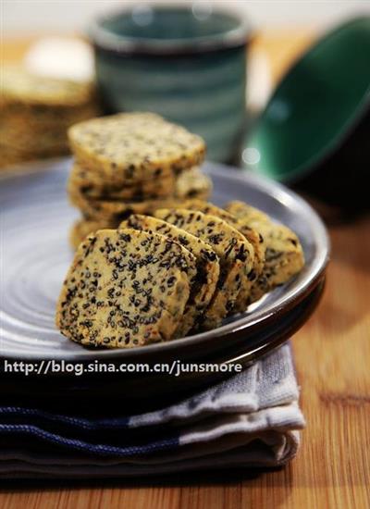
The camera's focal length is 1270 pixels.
Of the teal ceramic mug @ [176, 69] and the black sesame cookie @ [118, 204], the more distant from the viewpoint is the teal ceramic mug.
Of point [295, 144] and point [1, 435], the more distant from the viewpoint is point [295, 144].
Measured from the camera, the farther of point [260, 385] and the bowl rim @ [168, 43] is the bowl rim @ [168, 43].
The distance separating the bowl rim @ [168, 43] and the teal ceramic mug @ [176, 69] is roughly 1.2 cm.
Between point [295, 144] and the black sesame cookie @ [118, 204], the distance is 14.3 cm.
Measured in 3D, the distance from point [1, 435] to point [252, 368] is 8.6 cm.
